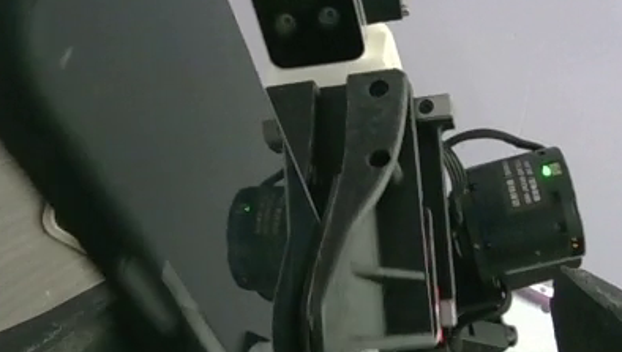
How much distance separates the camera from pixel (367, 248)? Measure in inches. Estimated at 8.6 inches.
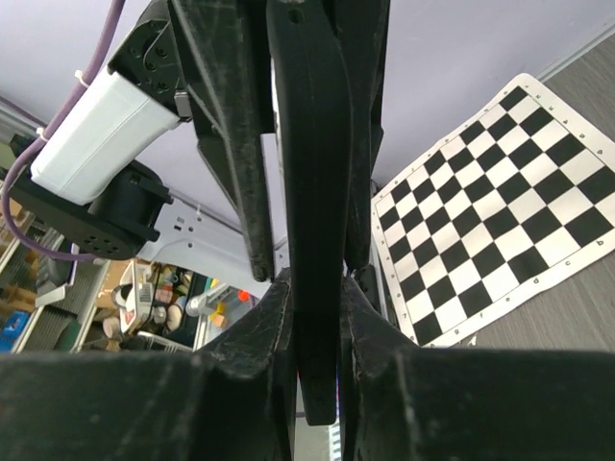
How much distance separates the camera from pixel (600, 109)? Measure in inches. Estimated at 19.2 inches.
